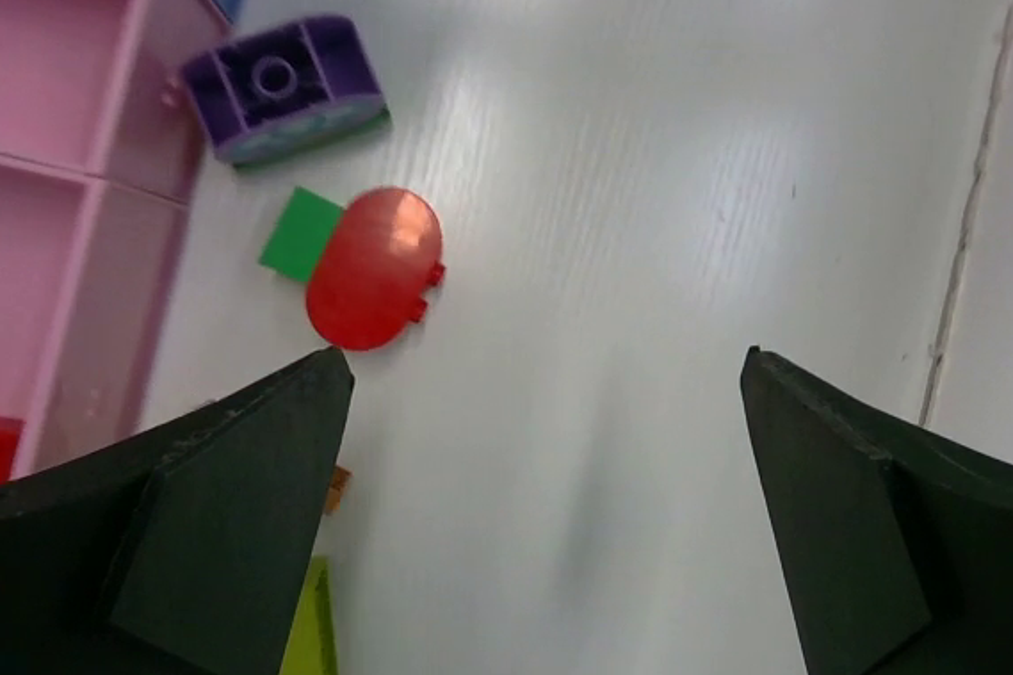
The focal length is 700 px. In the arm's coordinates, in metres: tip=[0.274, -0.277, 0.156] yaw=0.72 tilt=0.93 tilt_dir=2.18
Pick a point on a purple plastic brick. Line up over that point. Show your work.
Purple plastic brick: at (292, 86)
Spot straight below the gripper: (507, 343)
Gap right in the picture ~ -0.074 m
Gap up in the picture ~ 0.090 m
Picture right, in the arm's axes = (cos(yaw), sin(yaw)) = (cos(0.72), sin(0.72)) = (0.752, 0.659)
Picture up, in the arm's axes = (-sin(yaw), cos(yaw)) = (-0.659, 0.752)
Move = gap right * picture right + gap up * picture up = -0.074 * (0.752, 0.659) + 0.090 * (-0.659, 0.752) = (-0.115, 0.019) m
Goal = tip + move = (0.274, -0.277) + (-0.115, 0.019) = (0.159, -0.258) m
Distance to move = sqrt((-0.115)**2 + 0.019**2) = 0.117 m
Already lined up (within 0.02 m)? 0.117 >= 0.02, so no
